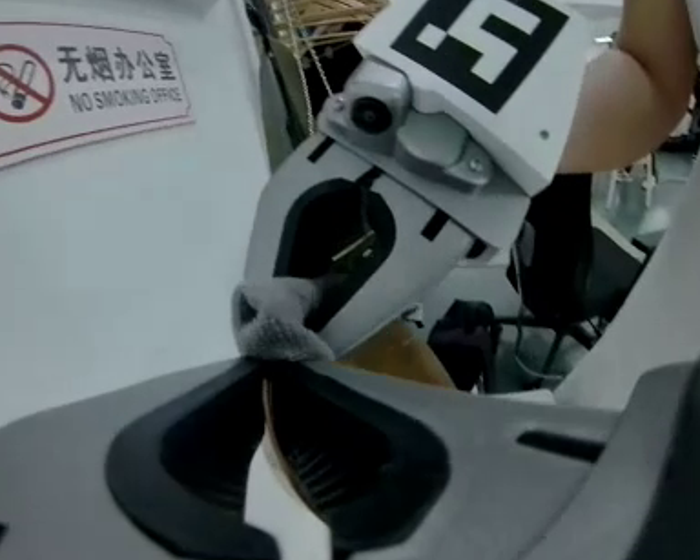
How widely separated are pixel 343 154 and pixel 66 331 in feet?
0.76

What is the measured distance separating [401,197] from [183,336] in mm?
265

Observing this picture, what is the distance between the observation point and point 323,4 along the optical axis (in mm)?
448

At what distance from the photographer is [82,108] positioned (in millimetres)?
124

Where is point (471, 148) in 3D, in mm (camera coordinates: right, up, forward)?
(51, 50, 104)

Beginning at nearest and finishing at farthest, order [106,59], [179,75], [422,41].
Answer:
1. [422,41]
2. [106,59]
3. [179,75]

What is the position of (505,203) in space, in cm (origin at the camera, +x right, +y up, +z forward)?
(6.6, 2.9, 11.1)

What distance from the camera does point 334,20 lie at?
0.48 m

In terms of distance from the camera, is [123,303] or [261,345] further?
[123,303]

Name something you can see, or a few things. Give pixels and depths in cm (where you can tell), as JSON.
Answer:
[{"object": "wall sign", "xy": [70, 90], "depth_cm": 10.8}, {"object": "brown bowl", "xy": [396, 352]}]

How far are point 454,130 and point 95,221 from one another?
0.831 ft

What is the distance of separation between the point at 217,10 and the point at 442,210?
45.2 centimetres

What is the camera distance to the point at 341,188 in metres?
0.12

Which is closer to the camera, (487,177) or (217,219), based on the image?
(487,177)

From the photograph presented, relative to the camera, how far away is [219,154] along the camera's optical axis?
31.1 cm

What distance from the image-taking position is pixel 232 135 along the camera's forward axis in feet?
1.10

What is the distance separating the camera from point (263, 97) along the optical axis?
0.34m

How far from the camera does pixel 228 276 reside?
33.6cm
